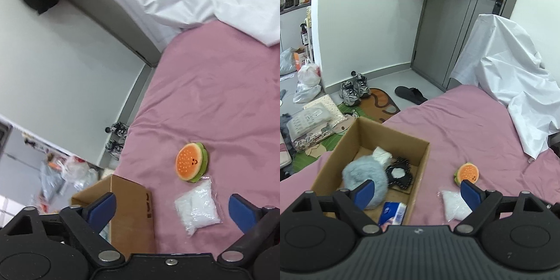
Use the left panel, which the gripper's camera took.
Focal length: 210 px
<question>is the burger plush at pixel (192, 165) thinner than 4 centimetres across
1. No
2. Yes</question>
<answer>1</answer>
